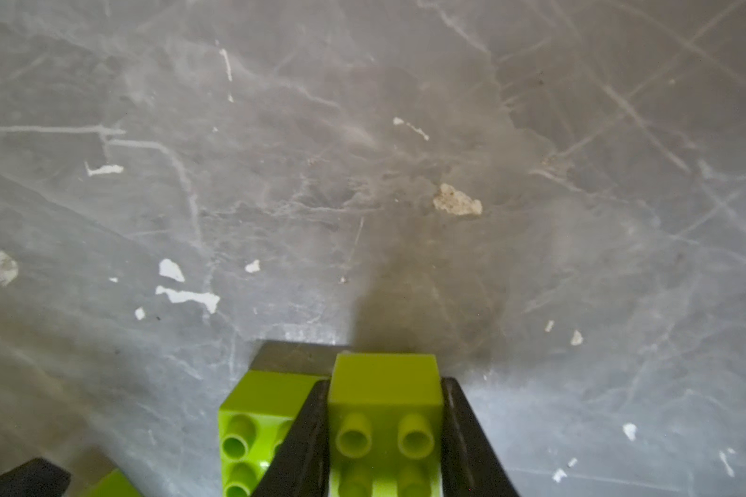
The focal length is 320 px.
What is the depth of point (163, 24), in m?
0.10
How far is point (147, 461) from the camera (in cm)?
13.1
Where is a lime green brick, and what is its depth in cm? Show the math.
Pixel: (384, 389)
Endpoints: (329, 425), (441, 425)
Size in pixels = 441 - 329 = 112 px
True size ~ 2.8 cm
Depth = focal length * true size / size in pixels = 320 * 2.8 / 112 = 8.0 cm
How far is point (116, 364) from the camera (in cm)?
12.5
